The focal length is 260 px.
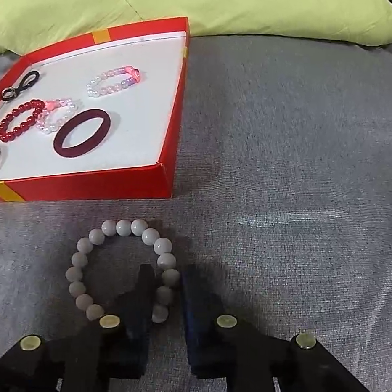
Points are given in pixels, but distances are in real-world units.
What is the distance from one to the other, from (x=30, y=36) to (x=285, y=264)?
472 mm

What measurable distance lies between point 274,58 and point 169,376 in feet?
1.023

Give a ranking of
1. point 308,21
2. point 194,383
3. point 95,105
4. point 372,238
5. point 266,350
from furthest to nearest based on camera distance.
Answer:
point 308,21 → point 95,105 → point 372,238 → point 194,383 → point 266,350

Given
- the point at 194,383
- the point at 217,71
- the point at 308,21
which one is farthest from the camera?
the point at 308,21

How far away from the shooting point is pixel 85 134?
0.193 m

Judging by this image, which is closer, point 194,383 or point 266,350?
point 266,350

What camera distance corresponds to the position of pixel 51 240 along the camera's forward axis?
147 mm

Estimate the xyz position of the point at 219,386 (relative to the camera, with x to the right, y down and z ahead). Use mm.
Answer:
(14, 91, 99)

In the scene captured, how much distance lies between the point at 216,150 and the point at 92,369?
153 millimetres

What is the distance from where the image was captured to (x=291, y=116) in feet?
0.652

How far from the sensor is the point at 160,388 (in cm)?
9.9

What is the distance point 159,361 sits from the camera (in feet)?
0.351

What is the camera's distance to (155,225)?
0.148 meters

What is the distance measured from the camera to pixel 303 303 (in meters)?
0.118

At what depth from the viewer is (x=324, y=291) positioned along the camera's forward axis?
0.394 ft

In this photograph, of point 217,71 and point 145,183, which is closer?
point 145,183

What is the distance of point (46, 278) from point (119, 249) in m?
0.052

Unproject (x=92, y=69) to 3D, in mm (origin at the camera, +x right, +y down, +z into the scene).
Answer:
(-120, -155, 268)

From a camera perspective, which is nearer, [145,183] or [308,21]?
[145,183]

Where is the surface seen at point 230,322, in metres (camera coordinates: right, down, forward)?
(0.012, 0.041, 0.076)

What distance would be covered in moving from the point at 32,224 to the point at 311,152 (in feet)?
0.681

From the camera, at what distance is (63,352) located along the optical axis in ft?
0.196

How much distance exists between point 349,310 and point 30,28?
51.5 cm
